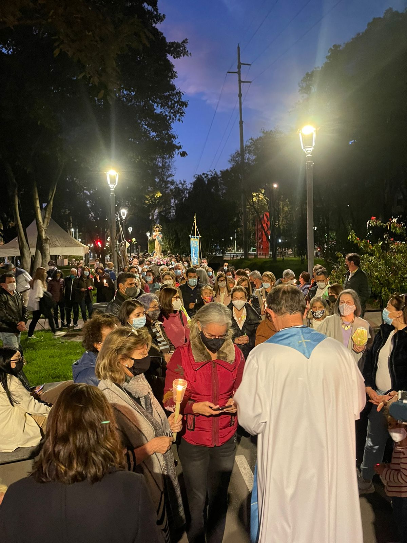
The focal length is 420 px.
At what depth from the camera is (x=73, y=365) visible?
393 cm

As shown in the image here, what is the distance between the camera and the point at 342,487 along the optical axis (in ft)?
7.78

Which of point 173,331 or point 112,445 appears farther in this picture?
point 173,331

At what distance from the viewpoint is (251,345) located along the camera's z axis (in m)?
6.14

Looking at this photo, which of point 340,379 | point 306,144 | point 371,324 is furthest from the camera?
point 371,324

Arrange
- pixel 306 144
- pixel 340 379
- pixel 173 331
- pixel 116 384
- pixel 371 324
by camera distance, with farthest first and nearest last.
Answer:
1. pixel 371 324
2. pixel 306 144
3. pixel 173 331
4. pixel 116 384
5. pixel 340 379

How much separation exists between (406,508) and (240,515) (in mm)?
1493

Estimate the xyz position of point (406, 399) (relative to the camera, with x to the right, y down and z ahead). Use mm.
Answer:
(1474, 932, 3037)

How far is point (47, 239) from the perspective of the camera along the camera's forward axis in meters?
23.0

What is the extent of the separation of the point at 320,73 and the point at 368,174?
25.1ft

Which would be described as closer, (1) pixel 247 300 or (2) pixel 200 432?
(2) pixel 200 432

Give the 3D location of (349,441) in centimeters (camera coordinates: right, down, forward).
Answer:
(83, 97, 239)

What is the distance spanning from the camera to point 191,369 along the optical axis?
128 inches

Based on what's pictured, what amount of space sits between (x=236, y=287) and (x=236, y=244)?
219ft

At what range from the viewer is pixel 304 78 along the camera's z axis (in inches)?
1182

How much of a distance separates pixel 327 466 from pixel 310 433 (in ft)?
0.68

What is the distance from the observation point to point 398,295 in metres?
4.48

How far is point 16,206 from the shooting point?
74.4 ft

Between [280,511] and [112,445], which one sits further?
[280,511]

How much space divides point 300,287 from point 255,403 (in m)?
8.71

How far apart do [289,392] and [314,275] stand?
7.62 m

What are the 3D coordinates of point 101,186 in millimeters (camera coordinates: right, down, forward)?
(-7569, -6314, 30953)

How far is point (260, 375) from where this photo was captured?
2.41m
